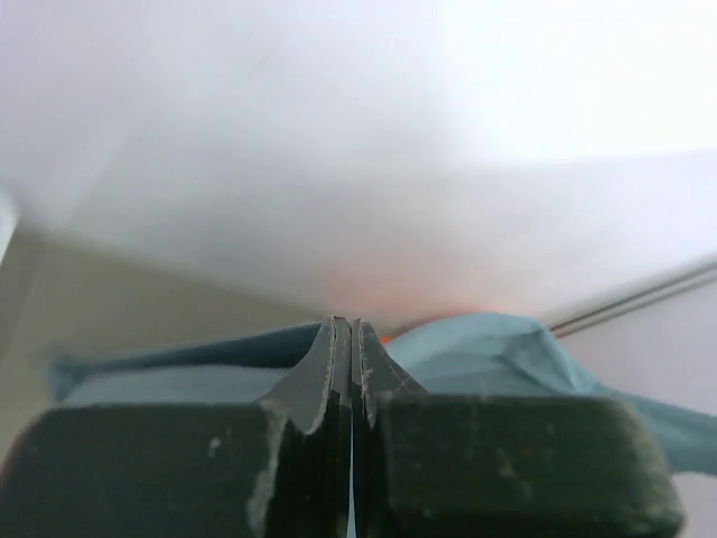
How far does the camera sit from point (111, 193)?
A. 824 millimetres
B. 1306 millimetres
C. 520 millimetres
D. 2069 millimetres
C.

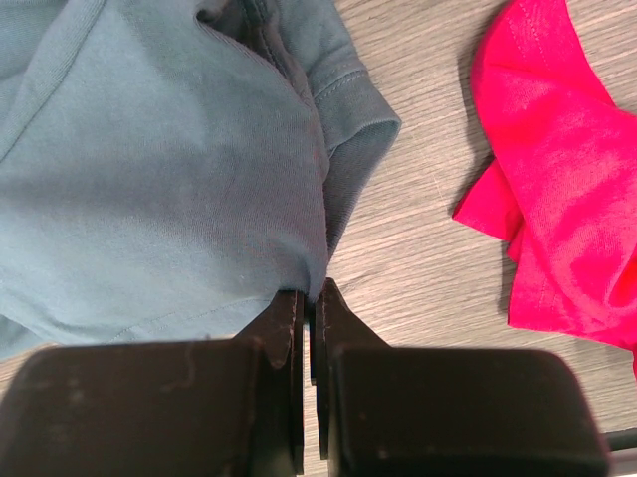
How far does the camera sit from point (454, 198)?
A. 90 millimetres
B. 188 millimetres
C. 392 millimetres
B.

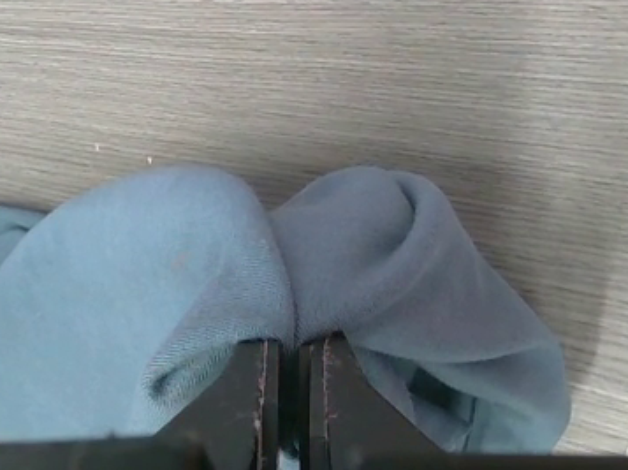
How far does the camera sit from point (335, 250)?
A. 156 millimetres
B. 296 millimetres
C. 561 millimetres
A.

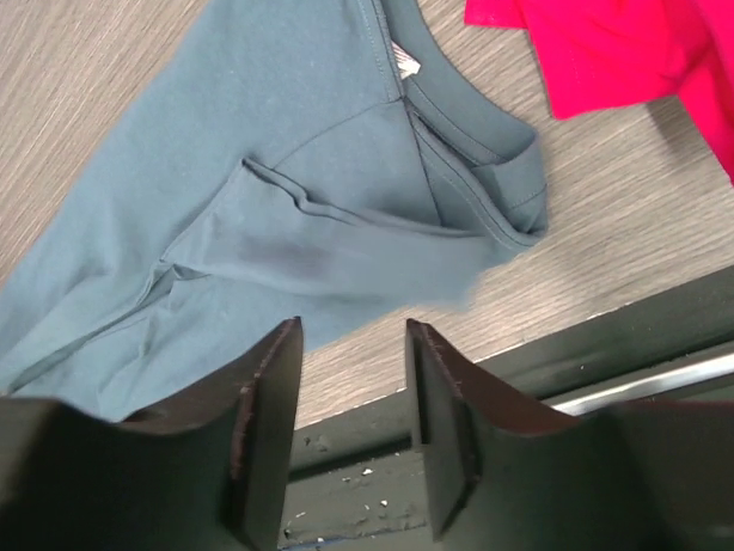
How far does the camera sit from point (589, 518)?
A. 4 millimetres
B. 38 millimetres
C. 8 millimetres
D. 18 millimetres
B.

